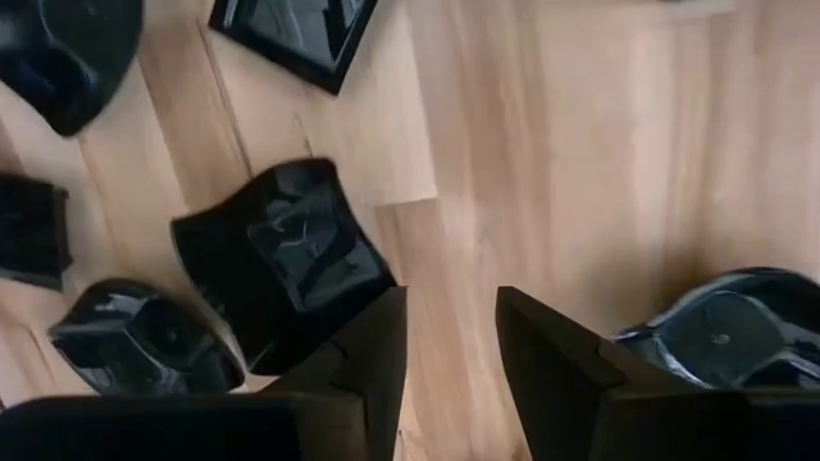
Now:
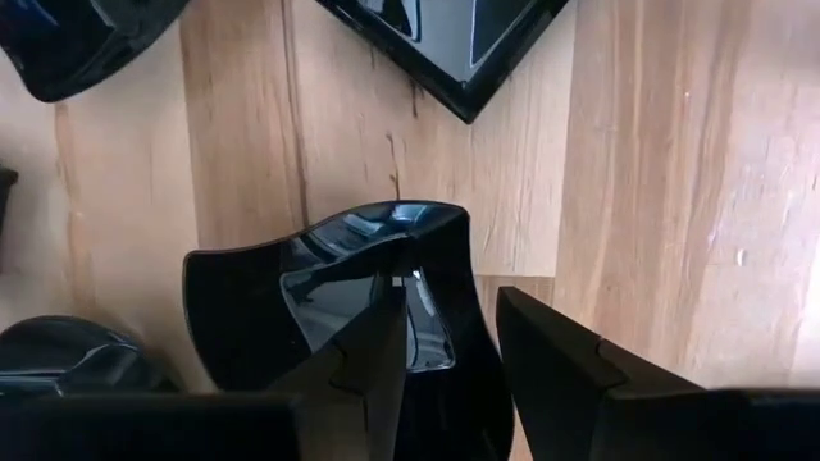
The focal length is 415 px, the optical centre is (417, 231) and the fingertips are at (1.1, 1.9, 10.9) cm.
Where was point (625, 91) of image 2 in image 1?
[455, 47]
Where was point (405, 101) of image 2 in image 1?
[300, 88]
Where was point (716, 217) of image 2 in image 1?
[548, 130]
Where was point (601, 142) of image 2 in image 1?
[446, 88]
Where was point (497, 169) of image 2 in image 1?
[377, 122]
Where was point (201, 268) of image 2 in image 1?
[183, 228]
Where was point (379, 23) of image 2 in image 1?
[272, 42]
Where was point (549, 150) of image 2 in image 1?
[410, 101]
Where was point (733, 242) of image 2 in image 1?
[566, 148]
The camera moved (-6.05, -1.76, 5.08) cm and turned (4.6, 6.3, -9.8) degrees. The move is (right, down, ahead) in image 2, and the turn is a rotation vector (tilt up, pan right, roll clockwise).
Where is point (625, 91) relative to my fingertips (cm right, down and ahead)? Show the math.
In image 1: (455, 47)
Lens distortion: small
With the camera's turn undone = (455, 47) rotated by (-4.6, -6.3, 9.8) degrees = (436, 92)
Disparity in x = 436 − 625 = -189 px
Pixels from centre = 436 − 417 = 19 px
Depth = (focal length × move right − pixels from centre × move ahead) ÷ disparity = (415 × (-6.05) − 19 × 5.08) ÷ (-189) = (-2510.75 − 96.52) ÷ (-189) = -2607.27 ÷ (-189) = 13.8 cm
Right of the camera = (x − centre x) × depth ÷ focal length = (625 − 417) × 13.8 ÷ 415 = 6.9 cm
Down from the camera = (y − centre y) × depth ÷ focal length = (91 − 231) × 13.8 ÷ 415 = -4.7 cm
Offset = (right, down, depth) − fingertips = (6.9, -4.7, 13.8) − (1.1, 1.9, 10.9) = (5.8, -6.6, 2.9) cm
Between the fingers? no
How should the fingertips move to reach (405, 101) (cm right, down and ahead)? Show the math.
In image 1: (300, 88)
Lens distortion: small
With the camera's turn undone = (300, 88) rotated by (-4.6, -6.3, 9.8) degrees = (277, 98)
Disparity in x = 277 − 405 = -128 px
Pixels from centre = 277 − 417 = -140 px
Depth = (focal length × move right − pixels from centre × move ahead) ÷ disparity = (415 × (-6.05) − (-140) × 5.08) ÷ (-128) = (-2510.75 − (-711.2)) ÷ (-128) = -1799.55 ÷ (-128) = 14.1 cm
Right of the camera = (x − centre x) × depth ÷ focal length = (405 − 417) × 14.1 ÷ 415 = -0.4 cm
Down from the camera = (y − centre y) × depth ÷ focal length = (101 − 231) × 14.1 ÷ 415 = -4.4 cm
Offset = (right, down, depth) − fingertips = (-0.4, -4.4, 14.1) − (1.1, 1.9, 10.9) = (-1.5, -6.3, 3.2) cm
Between the fingers? no
